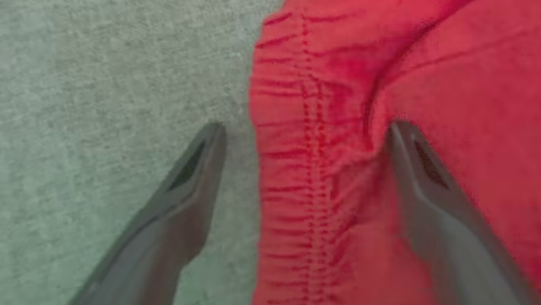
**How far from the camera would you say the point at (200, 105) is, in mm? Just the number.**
103

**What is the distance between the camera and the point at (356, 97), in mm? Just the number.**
104

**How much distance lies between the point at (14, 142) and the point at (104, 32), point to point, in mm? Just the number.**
33

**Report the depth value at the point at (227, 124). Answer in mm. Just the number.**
104

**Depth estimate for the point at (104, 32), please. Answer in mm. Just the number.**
103

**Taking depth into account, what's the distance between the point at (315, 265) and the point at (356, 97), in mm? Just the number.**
43

